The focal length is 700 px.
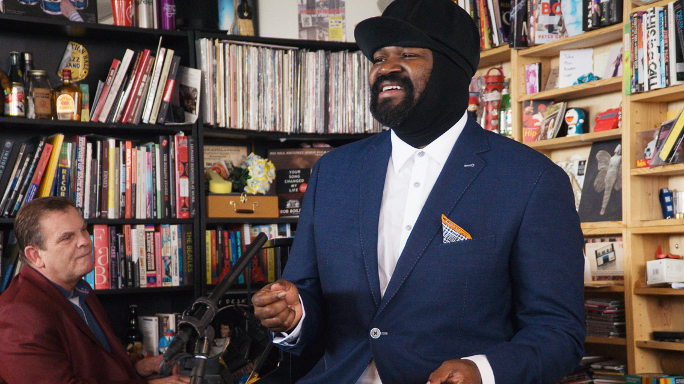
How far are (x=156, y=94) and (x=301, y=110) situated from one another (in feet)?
2.32

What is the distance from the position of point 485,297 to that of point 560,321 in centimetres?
15

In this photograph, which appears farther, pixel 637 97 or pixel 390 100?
pixel 637 97

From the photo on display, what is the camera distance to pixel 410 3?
1538mm

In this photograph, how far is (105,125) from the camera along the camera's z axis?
3036 millimetres

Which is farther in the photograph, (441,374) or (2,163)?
(2,163)

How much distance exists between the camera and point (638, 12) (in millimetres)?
2823

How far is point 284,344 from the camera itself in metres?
1.44

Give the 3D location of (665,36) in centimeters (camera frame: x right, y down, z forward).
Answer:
(125, -60, 272)

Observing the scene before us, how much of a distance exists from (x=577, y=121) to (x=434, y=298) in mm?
2117

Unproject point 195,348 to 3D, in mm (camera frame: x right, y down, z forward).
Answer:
(-212, 228, 1009)

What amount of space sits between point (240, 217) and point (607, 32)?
182cm

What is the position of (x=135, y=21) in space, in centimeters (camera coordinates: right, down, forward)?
(-96, -80, 327)

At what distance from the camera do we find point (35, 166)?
2.91m

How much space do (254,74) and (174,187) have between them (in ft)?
2.17

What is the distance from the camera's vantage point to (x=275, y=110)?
339cm

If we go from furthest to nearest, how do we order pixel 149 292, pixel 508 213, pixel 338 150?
pixel 149 292
pixel 338 150
pixel 508 213

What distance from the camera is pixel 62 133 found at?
312 cm

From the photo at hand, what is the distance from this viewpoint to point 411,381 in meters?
1.33

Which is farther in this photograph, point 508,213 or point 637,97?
point 637,97

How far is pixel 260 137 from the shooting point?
11.4 feet

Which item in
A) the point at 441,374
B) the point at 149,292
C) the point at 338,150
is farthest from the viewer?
the point at 149,292

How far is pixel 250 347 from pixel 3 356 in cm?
98
